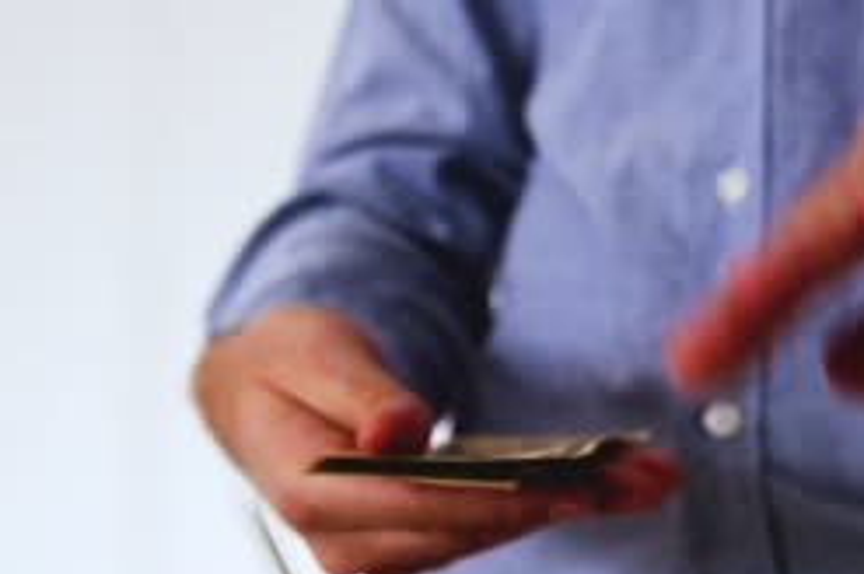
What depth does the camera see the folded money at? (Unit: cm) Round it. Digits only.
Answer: 61
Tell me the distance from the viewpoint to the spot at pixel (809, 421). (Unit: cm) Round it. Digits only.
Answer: 72
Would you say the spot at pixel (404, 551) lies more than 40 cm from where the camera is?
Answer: yep
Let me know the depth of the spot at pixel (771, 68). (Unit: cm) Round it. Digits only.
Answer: 73
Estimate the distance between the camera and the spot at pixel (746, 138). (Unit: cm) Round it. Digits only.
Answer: 74
